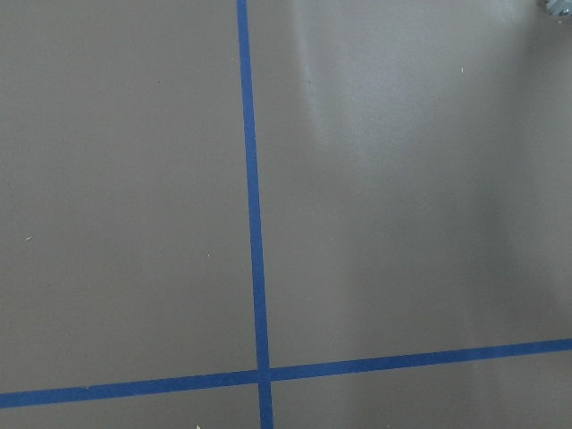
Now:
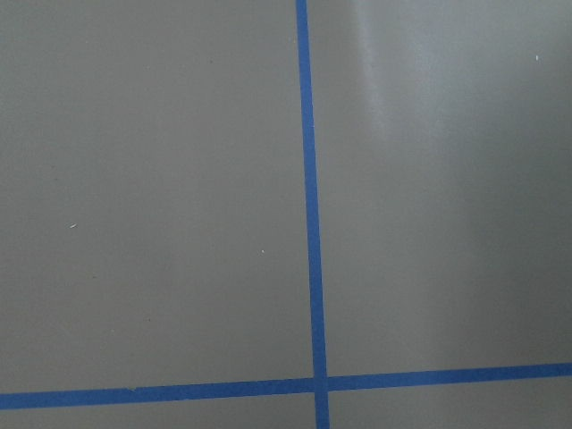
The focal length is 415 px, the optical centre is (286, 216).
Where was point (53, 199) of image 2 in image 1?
[9, 214]
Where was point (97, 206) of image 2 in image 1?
[52, 219]
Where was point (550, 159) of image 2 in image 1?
[475, 162]
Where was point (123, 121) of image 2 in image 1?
[75, 139]
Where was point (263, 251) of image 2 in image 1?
[209, 255]
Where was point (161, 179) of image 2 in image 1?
[112, 192]
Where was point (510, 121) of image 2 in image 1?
[438, 128]
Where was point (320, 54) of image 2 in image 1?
[261, 73]
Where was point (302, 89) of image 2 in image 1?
[244, 105]
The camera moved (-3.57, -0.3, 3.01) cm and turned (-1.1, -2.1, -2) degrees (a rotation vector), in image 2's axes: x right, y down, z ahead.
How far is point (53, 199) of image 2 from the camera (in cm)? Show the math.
In image 1: (9, 214)
Lens distortion: small
With the camera's turn undone = (9, 214) rotated by (1.1, 2.1, 2) degrees = (31, 197)
Parallax in x = 31 - 53 = -22 px
Pixels from centre = 31 - 286 = -255 px
Depth = (focal length * move right - pixels from centre * move ahead) / parallax = (415 * (-3.57) - (-255) * 3.01) / (-22) = (-1481.55 - (-767.55)) / (-22) = -714 / (-22) = 32.5 cm
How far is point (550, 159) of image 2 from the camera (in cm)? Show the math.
In image 1: (475, 162)
Lens distortion: small
With the camera's turn undone = (475, 162) rotated by (1.1, 2.1, 2) degrees = (496, 160)
Parallax in x = 496 - 550 = -54 px
Pixels from centre = 496 - 286 = 210 px
Depth = (focal length * move right - pixels from centre * move ahead) / parallax = (415 * (-3.57) - 210 * 3.01) / (-54) = (-1481.55 - 632.1) / (-54) = -2113.65 / (-54) = 39.1 cm
